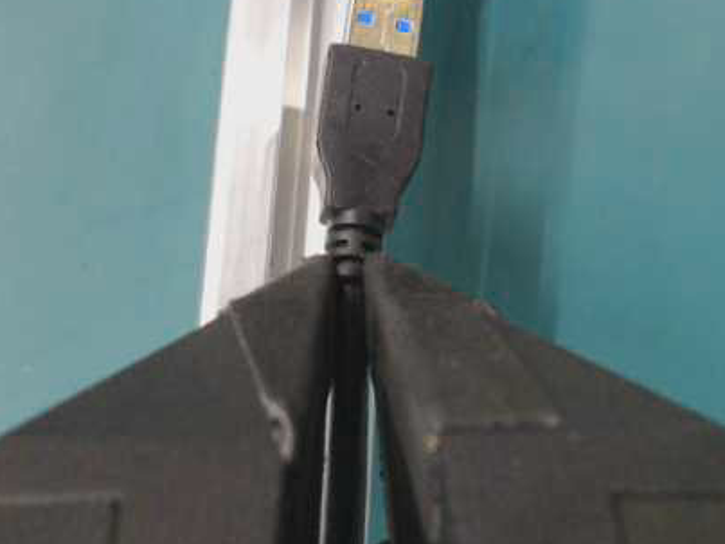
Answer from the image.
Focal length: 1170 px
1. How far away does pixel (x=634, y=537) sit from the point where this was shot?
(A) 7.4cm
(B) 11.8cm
A
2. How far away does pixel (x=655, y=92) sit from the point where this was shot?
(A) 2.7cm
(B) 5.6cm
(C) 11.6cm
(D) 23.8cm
D
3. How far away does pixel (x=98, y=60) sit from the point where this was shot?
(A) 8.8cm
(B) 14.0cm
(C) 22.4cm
C
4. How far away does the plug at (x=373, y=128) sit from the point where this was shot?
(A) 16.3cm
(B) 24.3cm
A
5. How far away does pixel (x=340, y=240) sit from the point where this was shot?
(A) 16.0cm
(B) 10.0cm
A
